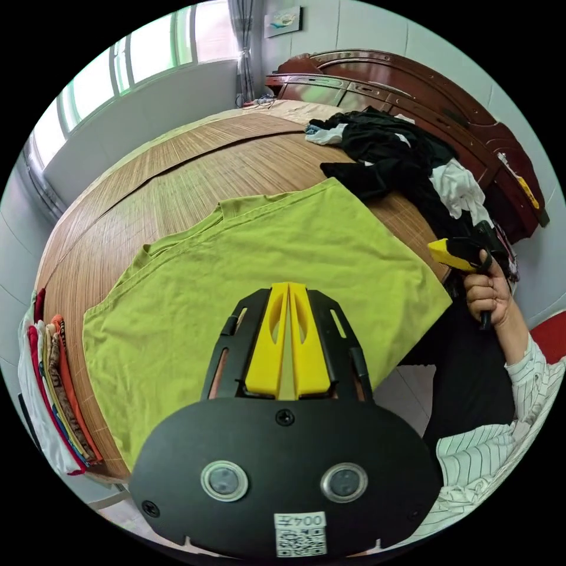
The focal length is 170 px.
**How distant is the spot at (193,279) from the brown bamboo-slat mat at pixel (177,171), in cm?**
56.6cm

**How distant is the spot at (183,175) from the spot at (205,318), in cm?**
56.9cm

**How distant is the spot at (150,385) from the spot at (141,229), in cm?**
42.1cm

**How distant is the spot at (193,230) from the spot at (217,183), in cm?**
21.3cm

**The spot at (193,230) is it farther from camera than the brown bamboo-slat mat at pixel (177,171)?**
no

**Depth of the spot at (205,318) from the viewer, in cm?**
25.7cm

